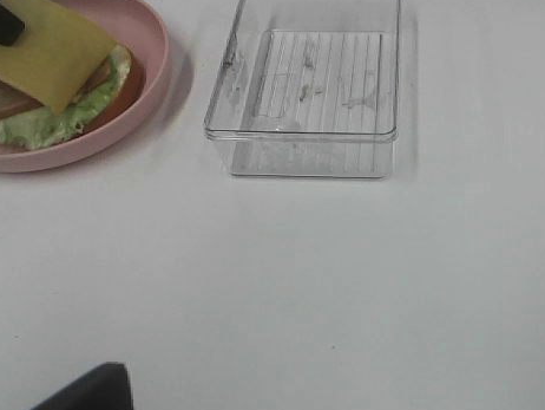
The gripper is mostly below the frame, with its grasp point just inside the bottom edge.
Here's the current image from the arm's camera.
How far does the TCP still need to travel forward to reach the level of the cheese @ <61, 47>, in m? Approximately 0.372 m.
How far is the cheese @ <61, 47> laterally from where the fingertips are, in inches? Looks like 8.2 in left.
